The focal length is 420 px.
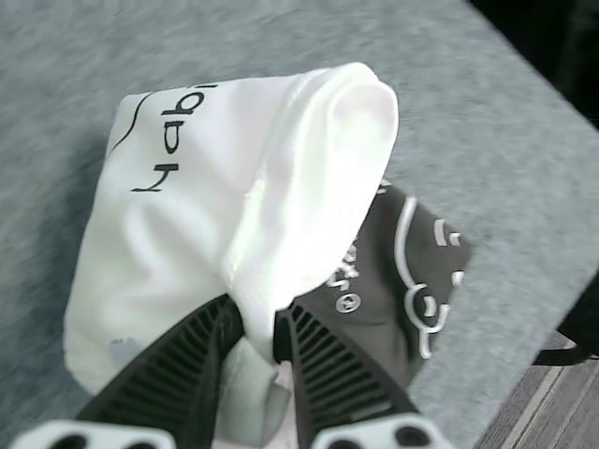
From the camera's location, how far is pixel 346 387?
0.089 m

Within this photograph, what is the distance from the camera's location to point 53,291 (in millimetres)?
240

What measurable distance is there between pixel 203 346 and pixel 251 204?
46 millimetres

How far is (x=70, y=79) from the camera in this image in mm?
261

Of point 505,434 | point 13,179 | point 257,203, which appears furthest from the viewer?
point 505,434

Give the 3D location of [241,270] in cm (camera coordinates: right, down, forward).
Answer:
(-1.9, 1.4, 12.4)

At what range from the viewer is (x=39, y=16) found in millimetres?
264

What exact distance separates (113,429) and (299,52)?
0.271m

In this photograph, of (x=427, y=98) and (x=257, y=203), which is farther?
(x=427, y=98)

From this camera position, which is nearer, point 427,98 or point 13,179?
point 13,179

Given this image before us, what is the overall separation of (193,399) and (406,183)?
0.241 m

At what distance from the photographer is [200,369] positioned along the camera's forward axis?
0.094 m

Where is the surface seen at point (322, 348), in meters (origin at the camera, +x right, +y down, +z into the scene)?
(0.004, 0.029, 0.100)

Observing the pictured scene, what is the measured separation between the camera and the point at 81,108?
0.852 feet

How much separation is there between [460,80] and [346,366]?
0.936 ft

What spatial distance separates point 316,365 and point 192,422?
0.029 metres

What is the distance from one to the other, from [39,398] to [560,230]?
35.8 cm

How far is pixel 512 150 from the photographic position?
1.052 feet

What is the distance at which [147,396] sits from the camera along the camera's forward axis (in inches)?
3.32

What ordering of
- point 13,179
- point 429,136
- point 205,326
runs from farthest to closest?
point 429,136, point 13,179, point 205,326

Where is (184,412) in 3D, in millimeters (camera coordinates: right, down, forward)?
(-24, 37, 83)

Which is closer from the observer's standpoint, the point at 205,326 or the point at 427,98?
the point at 205,326

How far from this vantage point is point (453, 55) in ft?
1.053
